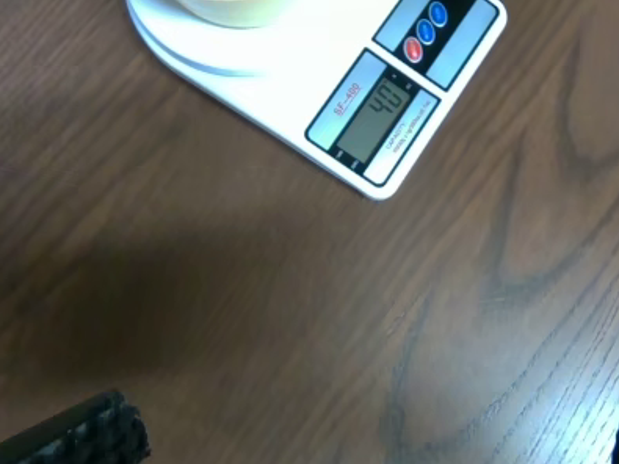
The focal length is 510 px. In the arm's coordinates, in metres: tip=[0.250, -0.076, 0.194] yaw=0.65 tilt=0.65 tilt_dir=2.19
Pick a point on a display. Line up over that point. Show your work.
Display: pixel (387, 101)
Where the gripper would land: (372, 375)
Gap right in the image ≈ 0.007 m
Gap up in the image ≈ 0.159 m
Image right, in the arm's axes = (cos(yaw), sin(yaw)) = (cos(0.65), sin(0.65)) = (0.796, 0.605)
Image up, in the arm's axes = (-sin(yaw), cos(yaw)) = (-0.605, 0.796)
Move = gap right × image right + gap up × image up = 0.007 × (0.796, 0.605) + 0.159 × (-0.605, 0.796) = (-0.091, 0.131) m
New position = tip + move = (0.250, -0.076) + (-0.091, 0.131) = (0.159, 0.055) m
Distance to move = √((-0.091)² + 0.131²) = 0.160 m
Lined up to begin with (within 0.02 m)? 0.160 ≥ 0.02, so no
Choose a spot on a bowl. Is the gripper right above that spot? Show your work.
Bowl: pixel (238, 11)
Where the gripper would land: (372, 375)
Gap right in the image ≈ -0.069 m
Gap up in the image ≈ 0.178 m
Image right, in the arm's axes = (cos(yaw), sin(yaw)) = (cos(0.65), sin(0.65)) = (0.796, 0.605)
Image up, in the arm's axes = (-sin(yaw), cos(yaw)) = (-0.605, 0.796)
Move = gap right × image right + gap up × image up = -0.069 × (0.796, 0.605) + 0.178 × (-0.605, 0.796) = (-0.163, 0.100) m
New position = tip + move = (0.250, -0.076) + (-0.163, 0.100) = (0.087, 0.024) m
Distance to move = √((-0.163)² + 0.100²) = 0.191 m
Lined up (within 0.02 m)? 0.191 ≥ 0.02, so no
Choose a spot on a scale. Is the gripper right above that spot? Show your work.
Scale: pixel (345, 77)
Where the gripper would land: (372, 375)
Gap right in the image ≈ -0.018 m
Gap up in the image ≈ 0.172 m
Image right, in the arm's axes = (cos(yaw), sin(yaw)) = (cos(0.65), sin(0.65)) = (0.796, 0.605)
Image up, in the arm's axes = (-sin(yaw), cos(yaw)) = (-0.605, 0.796)
Move = gap right × image right + gap up × image up = -0.018 × (0.796, 0.605) + 0.172 × (-0.605, 0.796) = (-0.118, 0.126) m
New position = tip + move = (0.250, -0.076) + (-0.118, 0.126) = (0.132, 0.050) m
Distance to move = √((-0.118)² + 0.126²) = 0.173 m
Lined up (within 0.02 m)? 0.173 ≥ 0.02, so no
